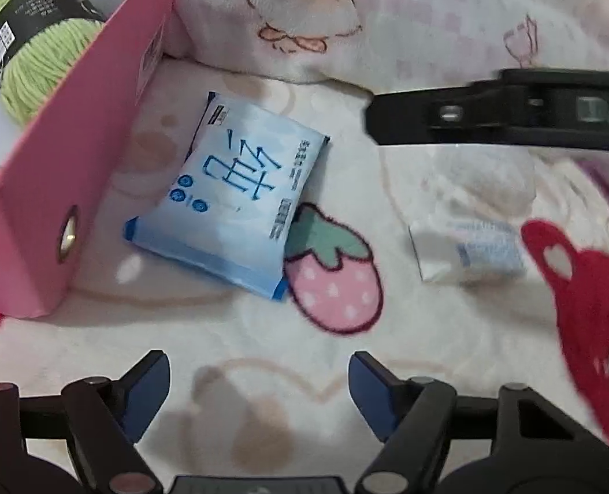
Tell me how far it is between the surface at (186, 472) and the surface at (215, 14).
280 mm

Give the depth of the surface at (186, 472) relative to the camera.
160 mm

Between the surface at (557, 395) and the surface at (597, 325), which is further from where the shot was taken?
The surface at (597, 325)

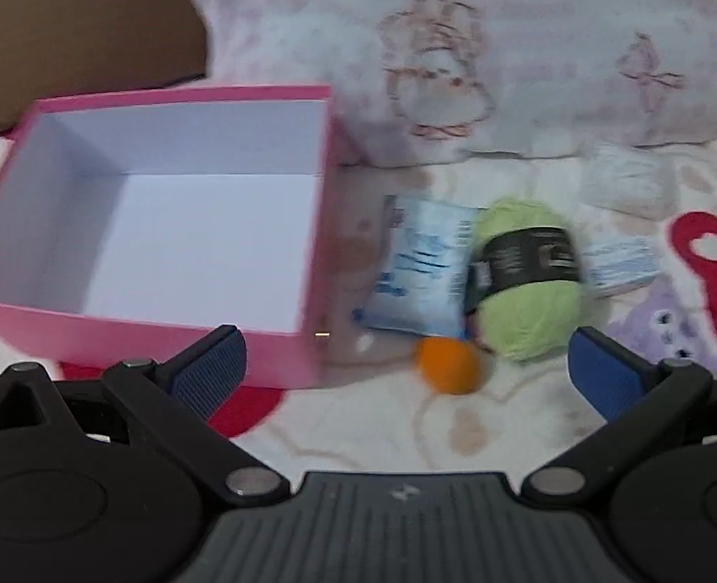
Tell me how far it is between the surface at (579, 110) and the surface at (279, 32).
284 mm

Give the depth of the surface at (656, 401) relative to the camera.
79 mm

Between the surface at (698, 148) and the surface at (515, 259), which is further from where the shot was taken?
The surface at (698, 148)

